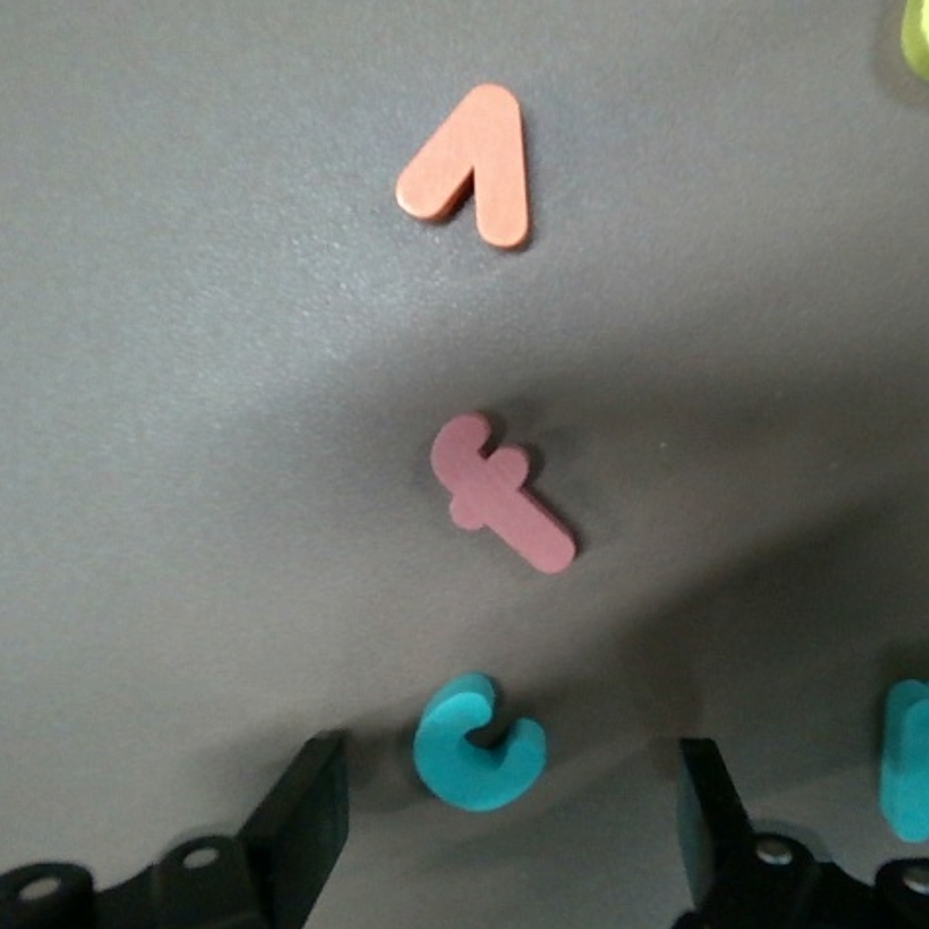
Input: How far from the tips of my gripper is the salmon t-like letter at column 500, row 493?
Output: 6.7 centimeters
